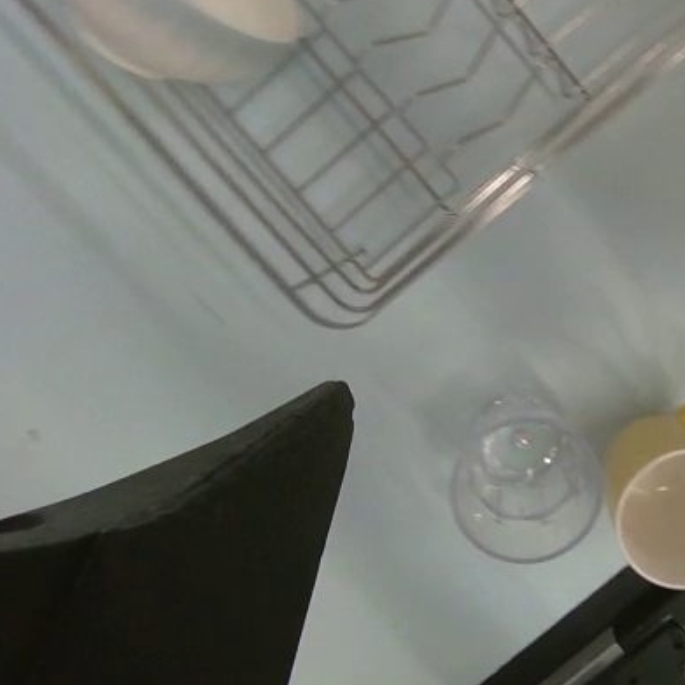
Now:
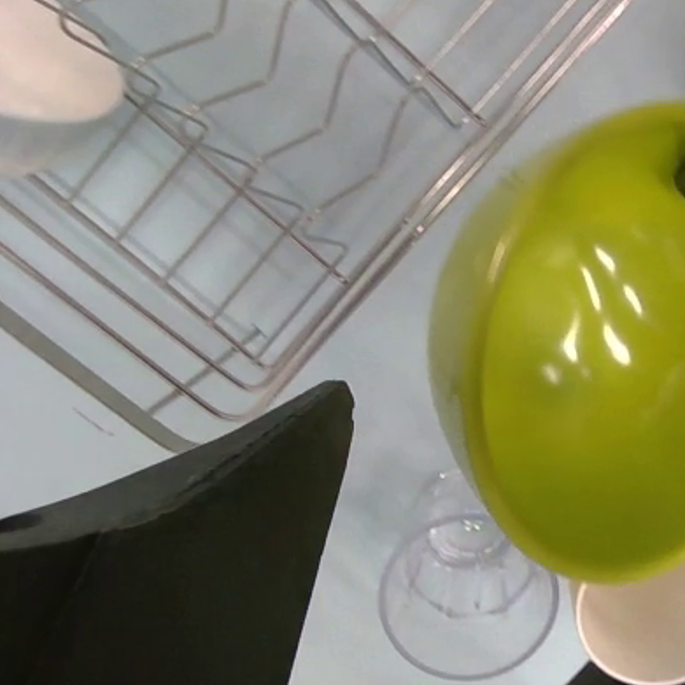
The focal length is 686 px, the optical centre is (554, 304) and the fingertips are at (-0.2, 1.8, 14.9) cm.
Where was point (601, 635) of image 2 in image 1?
[636, 540]
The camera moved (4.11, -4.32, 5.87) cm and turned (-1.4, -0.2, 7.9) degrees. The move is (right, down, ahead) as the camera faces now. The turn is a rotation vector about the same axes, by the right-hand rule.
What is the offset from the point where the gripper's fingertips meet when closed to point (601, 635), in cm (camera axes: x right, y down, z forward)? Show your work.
In image 1: (636, 540)
Lens distortion: small
Without the rotation = (636, 540) rotated by (1.4, 0.2, -7.9) degrees = (668, 508)
Disparity in y = 508 − 635 = -127 px
Pixels from centre = 508 − 304 = 204 px
Depth = (focal length × move down − pixels from centre × move ahead) / disparity = (686 × (-4.32) − 204 × 5.87) / (-127) = (-2963.52 − 1197.48) / (-127) = -4161 / (-127) = 32.8 cm
Right of the camera ≈ 2.3 cm
Down from the camera ≈ 16.1 cm
From the fingertips = (right, down, depth) − fingertips = (2.3, 16.1, 32.8) − (-0.2, 1.8, 14.9) = (2.5, 14.3, 17.9) cm
Is that point where the fingertips would close? no
